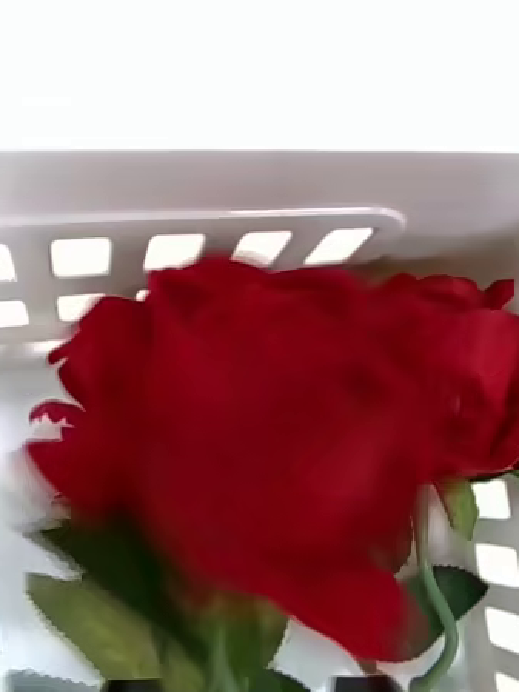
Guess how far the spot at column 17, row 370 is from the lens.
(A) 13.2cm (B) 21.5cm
B

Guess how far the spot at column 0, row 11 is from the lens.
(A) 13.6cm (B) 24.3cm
B

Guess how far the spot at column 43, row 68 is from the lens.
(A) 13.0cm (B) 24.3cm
B

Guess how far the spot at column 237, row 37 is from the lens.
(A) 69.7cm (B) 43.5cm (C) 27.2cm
C

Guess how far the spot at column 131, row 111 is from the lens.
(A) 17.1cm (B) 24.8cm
B

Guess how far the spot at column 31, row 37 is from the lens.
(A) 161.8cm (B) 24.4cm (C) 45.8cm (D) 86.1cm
B

